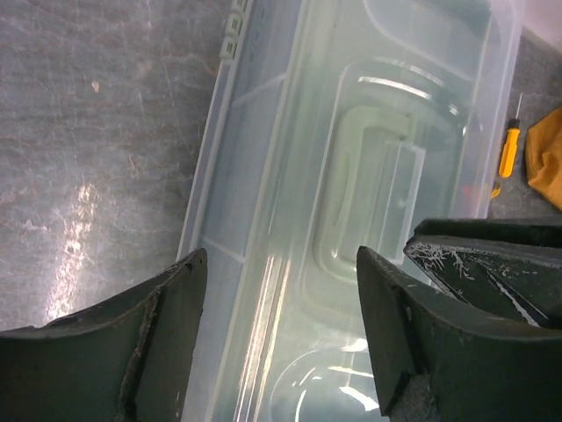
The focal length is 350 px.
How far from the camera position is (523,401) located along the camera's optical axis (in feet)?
0.166

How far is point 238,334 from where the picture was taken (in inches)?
7.68

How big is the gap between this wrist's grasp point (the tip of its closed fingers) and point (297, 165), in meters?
0.071

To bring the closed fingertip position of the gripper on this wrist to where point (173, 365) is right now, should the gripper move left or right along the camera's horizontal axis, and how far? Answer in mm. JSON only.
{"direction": "left", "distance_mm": 32}

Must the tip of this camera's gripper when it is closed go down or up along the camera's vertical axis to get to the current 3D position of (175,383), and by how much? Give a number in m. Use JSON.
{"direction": "down", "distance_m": 0.033}

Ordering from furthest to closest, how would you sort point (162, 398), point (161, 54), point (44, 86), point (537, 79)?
point (537, 79), point (161, 54), point (44, 86), point (162, 398)

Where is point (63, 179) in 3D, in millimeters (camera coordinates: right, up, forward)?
(-217, 31, 332)

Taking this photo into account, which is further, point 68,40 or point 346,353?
point 68,40

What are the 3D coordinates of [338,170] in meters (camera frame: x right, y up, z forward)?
(0.032, 0.026, 0.213)

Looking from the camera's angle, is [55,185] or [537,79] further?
[537,79]

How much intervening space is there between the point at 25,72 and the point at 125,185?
132 millimetres

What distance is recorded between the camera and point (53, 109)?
325 millimetres

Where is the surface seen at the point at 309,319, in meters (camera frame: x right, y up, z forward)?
(0.014, -0.065, 0.209)

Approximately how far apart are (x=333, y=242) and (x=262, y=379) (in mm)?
91

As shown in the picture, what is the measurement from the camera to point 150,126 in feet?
1.180

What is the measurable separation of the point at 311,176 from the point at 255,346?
10.5 centimetres

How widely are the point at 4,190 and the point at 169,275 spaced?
303mm

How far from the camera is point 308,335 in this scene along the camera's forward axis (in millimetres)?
208

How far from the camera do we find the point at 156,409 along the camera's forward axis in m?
0.091

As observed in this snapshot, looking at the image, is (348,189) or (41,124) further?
(41,124)

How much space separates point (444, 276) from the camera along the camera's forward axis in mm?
178

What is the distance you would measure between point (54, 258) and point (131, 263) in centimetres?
7.0

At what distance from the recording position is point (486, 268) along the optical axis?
0.165 metres

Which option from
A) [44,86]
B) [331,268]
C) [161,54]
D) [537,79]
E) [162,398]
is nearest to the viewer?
[162,398]

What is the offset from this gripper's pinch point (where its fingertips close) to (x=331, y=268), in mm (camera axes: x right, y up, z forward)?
(30, -16, 65)

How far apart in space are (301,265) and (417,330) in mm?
129

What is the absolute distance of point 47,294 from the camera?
0.333 metres
